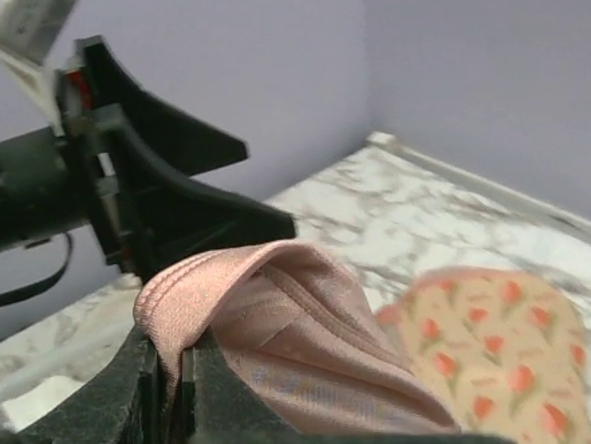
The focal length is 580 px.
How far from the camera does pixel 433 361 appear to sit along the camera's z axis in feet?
1.924

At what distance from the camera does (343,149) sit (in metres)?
1.035

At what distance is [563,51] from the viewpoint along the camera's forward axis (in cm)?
71.3

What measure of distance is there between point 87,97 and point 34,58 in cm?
5.6

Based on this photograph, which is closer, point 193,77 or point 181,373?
point 181,373

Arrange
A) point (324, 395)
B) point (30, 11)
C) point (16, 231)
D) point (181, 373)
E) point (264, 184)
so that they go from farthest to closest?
point (264, 184), point (16, 231), point (30, 11), point (324, 395), point (181, 373)

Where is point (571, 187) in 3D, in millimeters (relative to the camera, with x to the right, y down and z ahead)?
(338, -42, 786)

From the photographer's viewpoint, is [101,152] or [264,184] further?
[264,184]

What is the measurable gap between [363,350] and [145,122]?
23.6 cm

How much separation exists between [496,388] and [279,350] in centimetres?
46.1

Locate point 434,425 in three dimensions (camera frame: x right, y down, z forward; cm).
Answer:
(4.0, 6.0, 17.5)

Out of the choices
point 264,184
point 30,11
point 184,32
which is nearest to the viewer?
point 30,11

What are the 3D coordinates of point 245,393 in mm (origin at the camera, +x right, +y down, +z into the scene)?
(-8, 27, 91)

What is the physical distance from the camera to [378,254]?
77.8cm

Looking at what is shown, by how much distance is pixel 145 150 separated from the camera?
248mm

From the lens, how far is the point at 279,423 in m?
0.080

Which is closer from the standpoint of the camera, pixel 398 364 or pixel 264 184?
pixel 398 364

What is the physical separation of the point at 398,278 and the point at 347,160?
0.294 metres

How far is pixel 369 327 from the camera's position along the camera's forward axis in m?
0.168

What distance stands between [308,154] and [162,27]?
339 mm

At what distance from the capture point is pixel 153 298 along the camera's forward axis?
4.96 inches

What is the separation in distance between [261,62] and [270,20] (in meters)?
0.057

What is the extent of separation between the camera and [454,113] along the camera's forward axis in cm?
88.5
